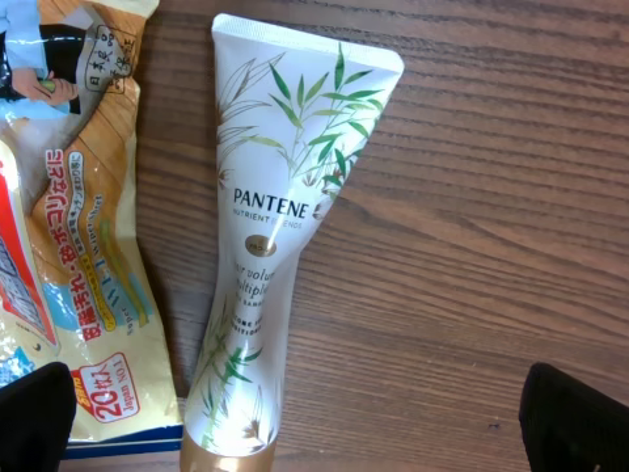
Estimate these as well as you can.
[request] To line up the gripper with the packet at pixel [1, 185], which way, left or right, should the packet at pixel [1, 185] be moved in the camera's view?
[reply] right
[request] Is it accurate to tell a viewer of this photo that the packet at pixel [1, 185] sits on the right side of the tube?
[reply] no
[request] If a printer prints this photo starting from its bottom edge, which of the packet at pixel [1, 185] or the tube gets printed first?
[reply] the packet
